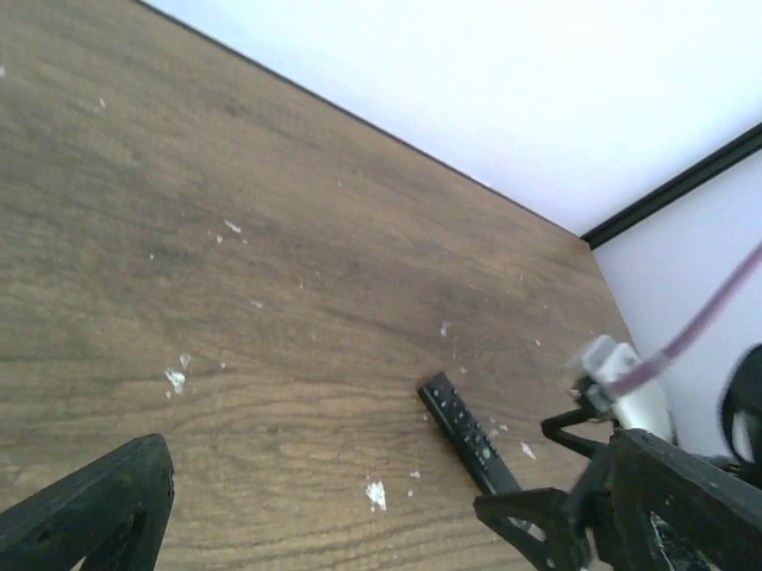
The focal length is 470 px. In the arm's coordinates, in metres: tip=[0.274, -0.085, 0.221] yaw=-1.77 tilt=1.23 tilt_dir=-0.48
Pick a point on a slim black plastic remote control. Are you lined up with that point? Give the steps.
Slim black plastic remote control: at (441, 397)
Going straight down, the gripper lands: below the picture
Error right in the picture ≈ 0.211 m
Error up in the picture ≈ 0.157 m
Picture right, in the arm's axes = (cos(yaw), sin(yaw)) = (cos(-1.77), sin(-1.77)) = (-0.198, -0.980)
Picture up, in the arm's axes = (-sin(yaw), cos(yaw)) = (0.980, -0.198)
Move = error right × picture right + error up × picture up = 0.211 × (-0.198, -0.980) + 0.157 × (0.980, -0.198) = (0.112, -0.238) m
Goal = tip + move = (0.274, -0.085) + (0.112, -0.238) = (0.386, -0.323) m
Distance to move = √(0.112² + (-0.238)²) = 0.263 m
Lined up (within 0.02 m)? 0.263 ≥ 0.02, so no
